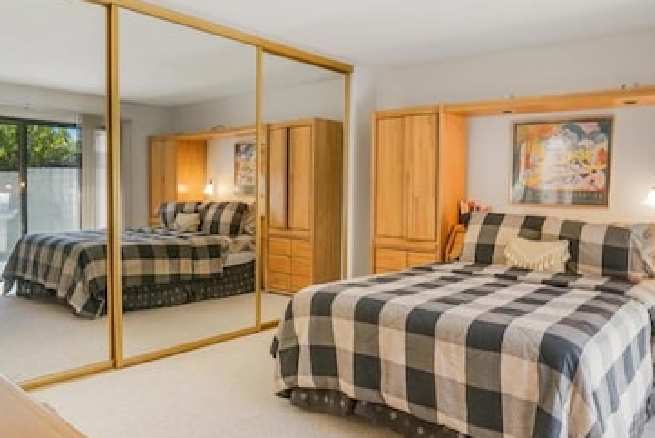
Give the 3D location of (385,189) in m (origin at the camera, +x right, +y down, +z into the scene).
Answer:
(0.53, -0.26, 4.77)

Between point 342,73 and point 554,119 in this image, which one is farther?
point 342,73

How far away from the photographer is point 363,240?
538cm

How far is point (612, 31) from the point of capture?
148 inches

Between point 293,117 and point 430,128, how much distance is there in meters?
1.39

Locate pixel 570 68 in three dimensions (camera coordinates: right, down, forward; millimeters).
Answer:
(1911, -1178, 4068)

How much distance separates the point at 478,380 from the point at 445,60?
3.40 metres

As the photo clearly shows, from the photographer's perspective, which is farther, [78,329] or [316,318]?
[78,329]

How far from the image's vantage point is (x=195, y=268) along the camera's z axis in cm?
447

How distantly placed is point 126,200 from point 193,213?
2.31 ft

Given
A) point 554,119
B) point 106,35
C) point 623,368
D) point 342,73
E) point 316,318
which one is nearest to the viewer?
point 623,368

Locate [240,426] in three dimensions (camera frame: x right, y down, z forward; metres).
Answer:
(-0.44, 1.06, 2.74)

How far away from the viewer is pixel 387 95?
5.22 m

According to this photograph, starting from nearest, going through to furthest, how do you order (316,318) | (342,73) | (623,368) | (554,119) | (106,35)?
(623,368) < (316,318) < (106,35) < (554,119) < (342,73)

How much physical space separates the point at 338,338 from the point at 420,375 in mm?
498

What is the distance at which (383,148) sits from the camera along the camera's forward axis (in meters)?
4.77

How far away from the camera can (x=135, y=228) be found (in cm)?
375

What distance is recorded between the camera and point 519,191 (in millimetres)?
4337

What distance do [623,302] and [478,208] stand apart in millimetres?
1925

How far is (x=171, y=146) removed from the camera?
4.06 m

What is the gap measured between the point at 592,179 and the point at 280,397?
2.81 meters

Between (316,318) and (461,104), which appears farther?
(461,104)

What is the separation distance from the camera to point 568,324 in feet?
7.32
